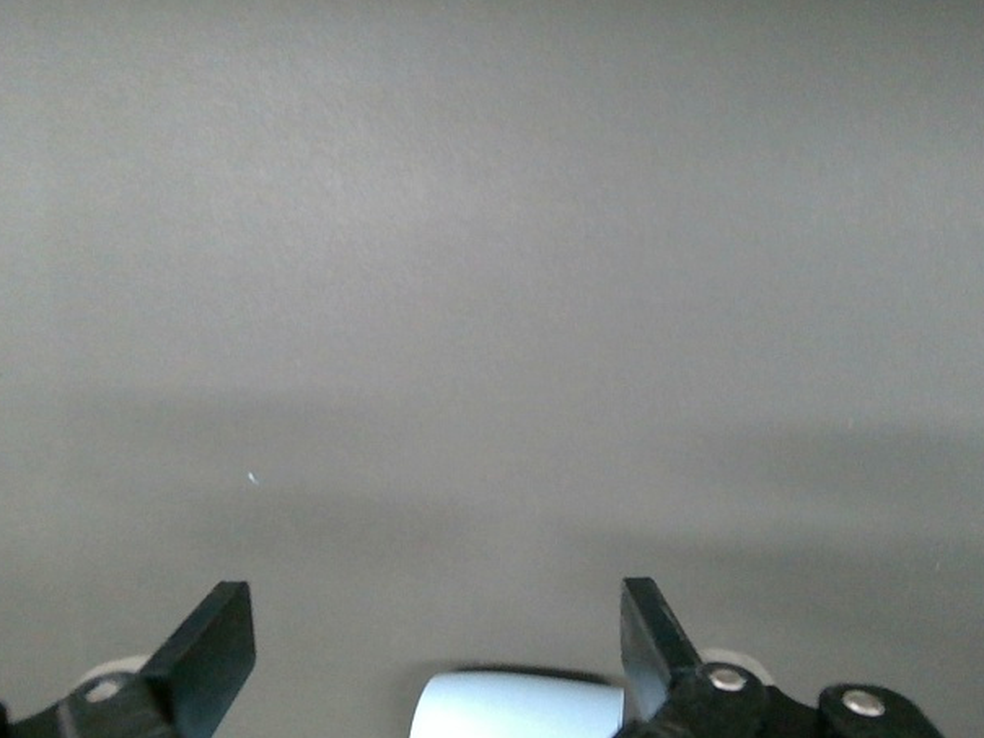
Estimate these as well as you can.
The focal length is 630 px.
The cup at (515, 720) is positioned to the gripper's right.
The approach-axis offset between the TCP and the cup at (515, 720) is 5.9in.
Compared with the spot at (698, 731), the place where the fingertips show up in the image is higher.
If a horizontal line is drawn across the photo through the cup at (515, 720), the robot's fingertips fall above it.
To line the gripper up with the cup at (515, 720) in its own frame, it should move 1.1in to the right and 5.0in down.
